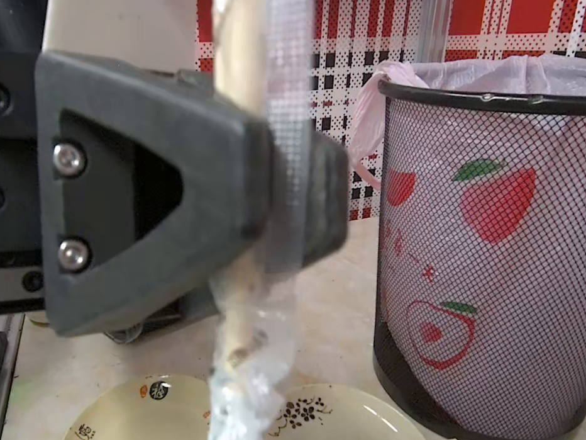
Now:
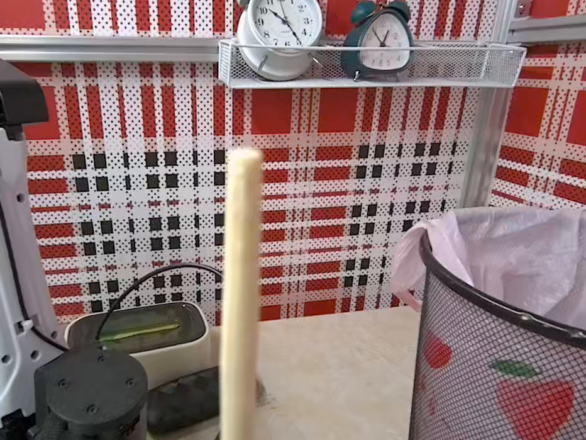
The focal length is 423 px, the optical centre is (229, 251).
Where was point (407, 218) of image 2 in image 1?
hidden
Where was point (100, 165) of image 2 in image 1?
hidden
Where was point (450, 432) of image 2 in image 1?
[417, 262]
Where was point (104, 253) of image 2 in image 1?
hidden
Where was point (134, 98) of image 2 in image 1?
out of view
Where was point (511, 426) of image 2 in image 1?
[477, 231]
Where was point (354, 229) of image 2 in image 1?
hidden
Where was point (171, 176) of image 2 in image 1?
hidden
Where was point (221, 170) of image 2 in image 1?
hidden
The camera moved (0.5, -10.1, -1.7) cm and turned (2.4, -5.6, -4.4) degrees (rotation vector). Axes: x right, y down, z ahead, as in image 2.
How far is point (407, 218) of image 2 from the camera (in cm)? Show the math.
Same point in image 1: hidden, so can't triangulate
Depth ≈ 81.4 cm
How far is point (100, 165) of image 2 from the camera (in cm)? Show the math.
Same point in image 1: hidden, so can't triangulate
Depth ≈ 66.7 cm
